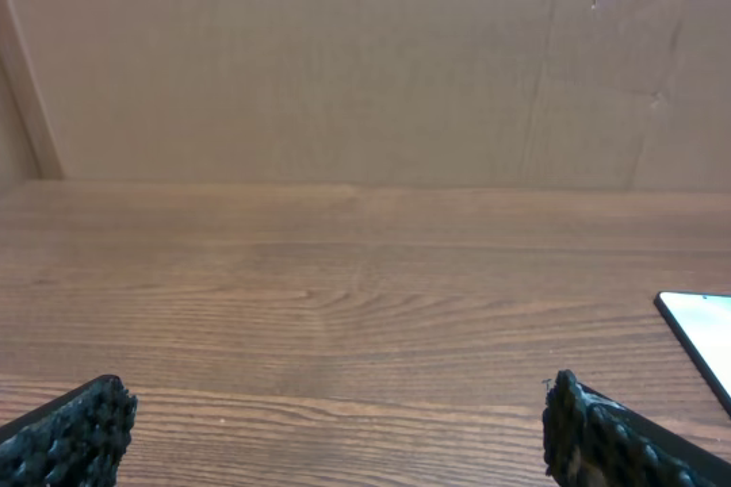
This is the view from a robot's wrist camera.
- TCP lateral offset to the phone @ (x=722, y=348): 281 millimeters right
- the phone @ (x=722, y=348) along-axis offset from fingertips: 186 millimeters
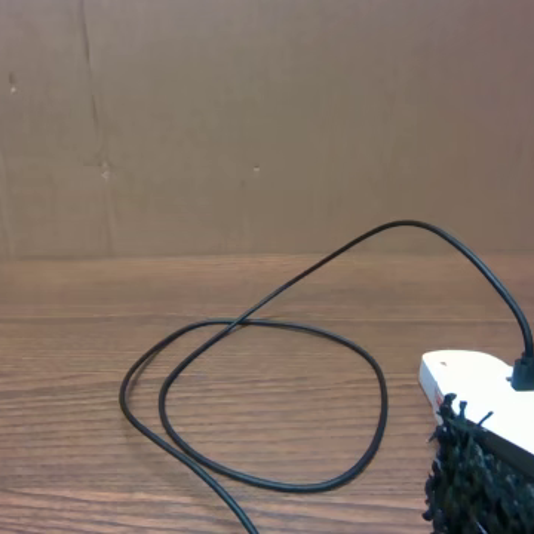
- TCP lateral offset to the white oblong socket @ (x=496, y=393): 174 millimeters right
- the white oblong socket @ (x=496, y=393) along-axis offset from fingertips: 161 millimeters
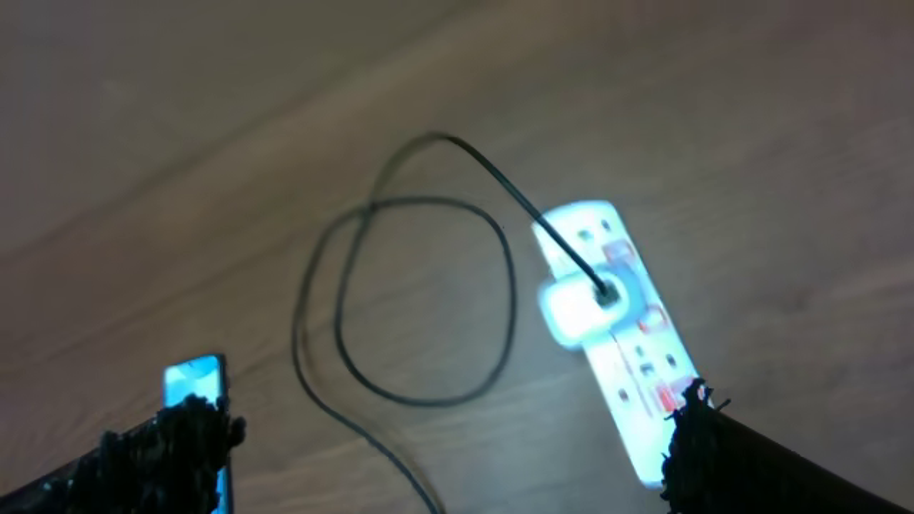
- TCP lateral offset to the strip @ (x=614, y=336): 117 millimeters right
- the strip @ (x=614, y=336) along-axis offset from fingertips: 212 millimeters
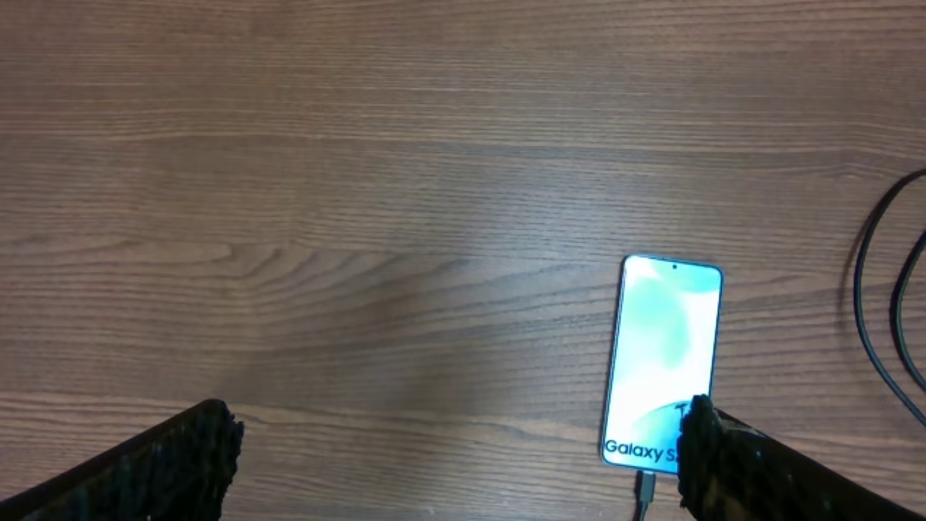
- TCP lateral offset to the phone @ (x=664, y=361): 150 millimeters right
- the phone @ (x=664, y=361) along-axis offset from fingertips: 212 millimeters
